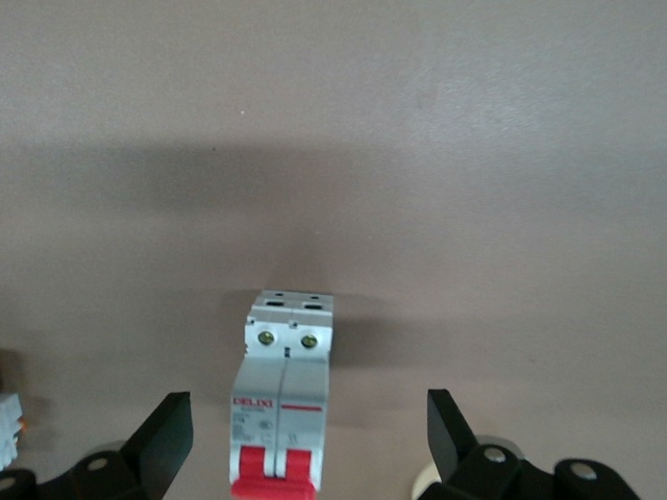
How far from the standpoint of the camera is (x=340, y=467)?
0.753 feet

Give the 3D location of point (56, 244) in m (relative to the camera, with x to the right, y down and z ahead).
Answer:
(-0.138, -0.004, 0.197)

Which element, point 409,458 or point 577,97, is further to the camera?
point 409,458

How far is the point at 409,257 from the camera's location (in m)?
0.197

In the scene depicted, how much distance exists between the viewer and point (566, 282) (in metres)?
0.199

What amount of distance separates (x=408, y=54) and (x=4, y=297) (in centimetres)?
23.0

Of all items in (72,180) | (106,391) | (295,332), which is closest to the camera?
(295,332)

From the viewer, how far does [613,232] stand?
192mm

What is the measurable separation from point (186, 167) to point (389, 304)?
0.118 metres

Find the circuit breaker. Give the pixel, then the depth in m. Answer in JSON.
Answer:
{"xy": [279, 406], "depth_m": 0.148}

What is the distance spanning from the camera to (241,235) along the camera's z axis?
0.195 meters

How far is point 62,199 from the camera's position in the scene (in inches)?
7.53

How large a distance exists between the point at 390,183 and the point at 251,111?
2.78 inches

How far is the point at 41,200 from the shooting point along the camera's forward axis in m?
0.191

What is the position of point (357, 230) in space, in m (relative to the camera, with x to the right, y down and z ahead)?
(0.010, -0.010, 0.193)

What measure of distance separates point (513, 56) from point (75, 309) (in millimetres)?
242

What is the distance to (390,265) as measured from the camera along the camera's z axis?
0.649ft

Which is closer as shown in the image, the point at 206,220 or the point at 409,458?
the point at 206,220
